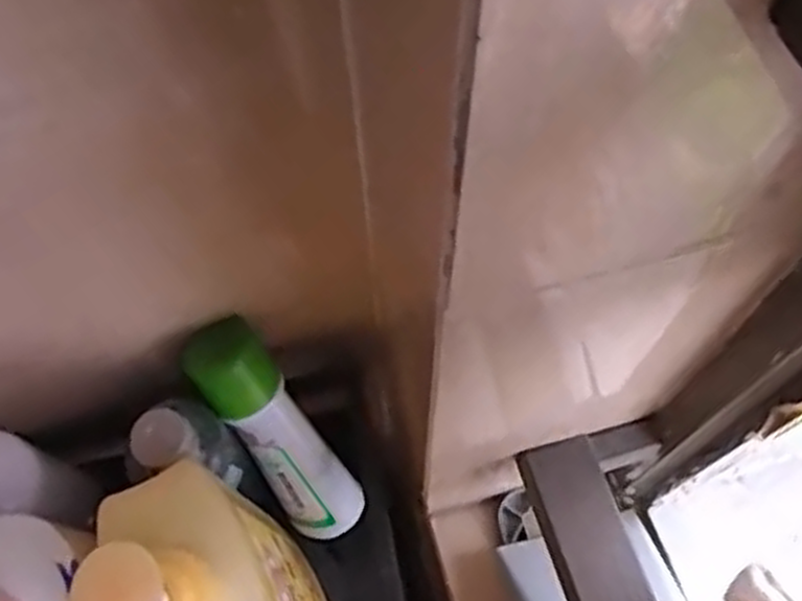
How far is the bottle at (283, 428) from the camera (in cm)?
45.4
